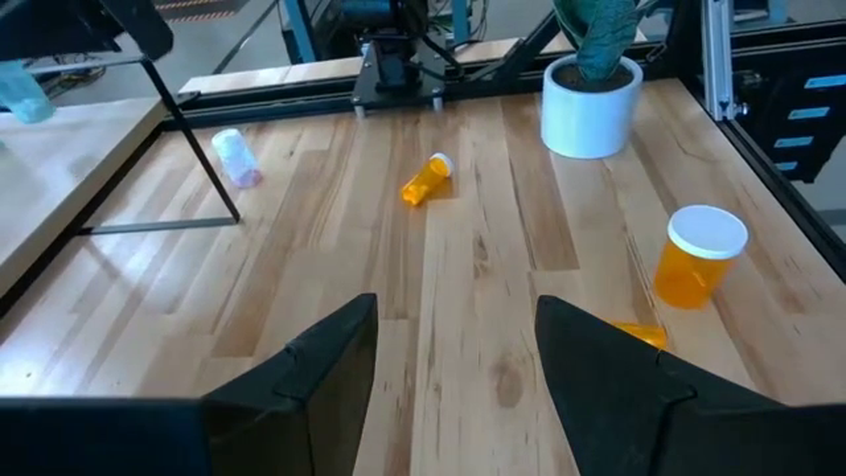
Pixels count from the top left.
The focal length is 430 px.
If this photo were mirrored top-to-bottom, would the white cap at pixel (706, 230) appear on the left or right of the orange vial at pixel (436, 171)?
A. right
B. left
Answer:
A
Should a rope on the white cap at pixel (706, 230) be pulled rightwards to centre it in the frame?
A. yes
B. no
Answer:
B
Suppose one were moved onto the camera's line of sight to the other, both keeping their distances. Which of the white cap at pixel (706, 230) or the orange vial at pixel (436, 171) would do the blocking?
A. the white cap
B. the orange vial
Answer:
A
